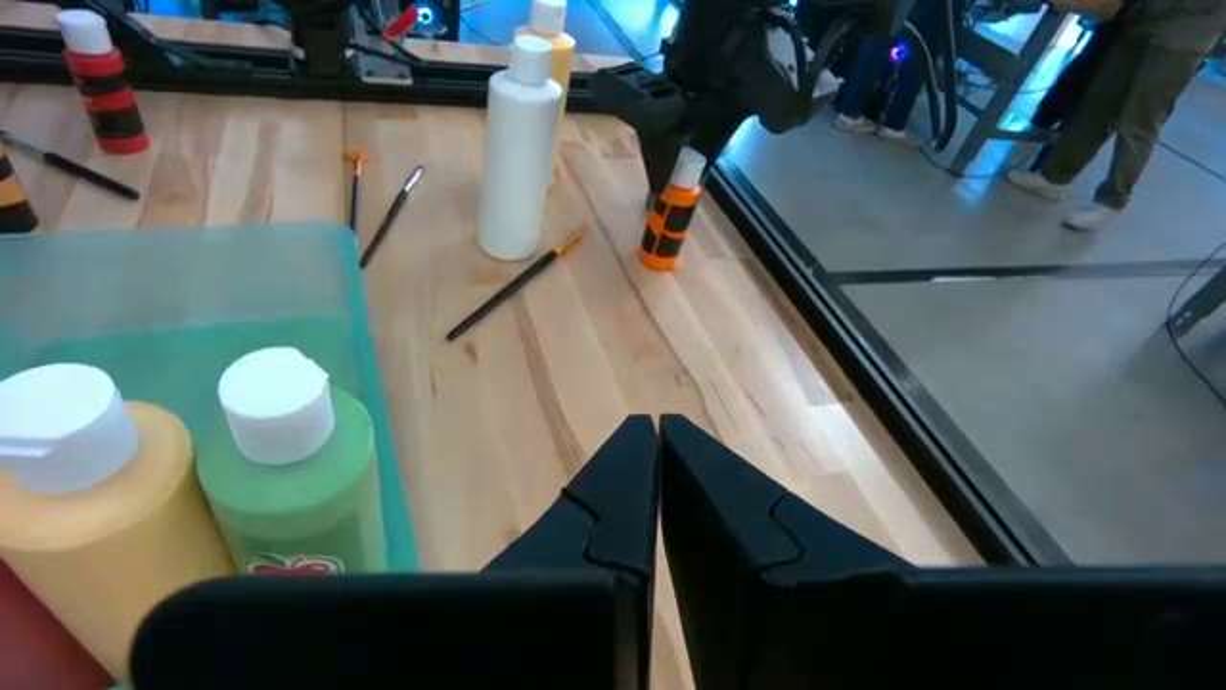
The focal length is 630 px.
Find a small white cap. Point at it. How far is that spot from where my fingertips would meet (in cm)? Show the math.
Where the fingertips would meet: at (670, 446), depth ≈ 10.9 cm
Small white cap: at (69, 437), depth ≈ 14.8 cm
Ahead = object depth - fingertip depth = 14.8 - 10.9 = 3.9 cm
Right of the fingertips ≈ -14.0 cm
Down from the fingertips ≈ 0.5 cm
Total distance = √(ahead² + right² + down²) = √(3.9² + (-14.0)² + 0.5²) = 14.5 cm
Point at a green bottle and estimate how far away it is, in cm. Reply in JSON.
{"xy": [288, 462], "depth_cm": 17.8}
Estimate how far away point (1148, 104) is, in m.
2.507
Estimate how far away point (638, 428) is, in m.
0.099
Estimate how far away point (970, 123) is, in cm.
318.8
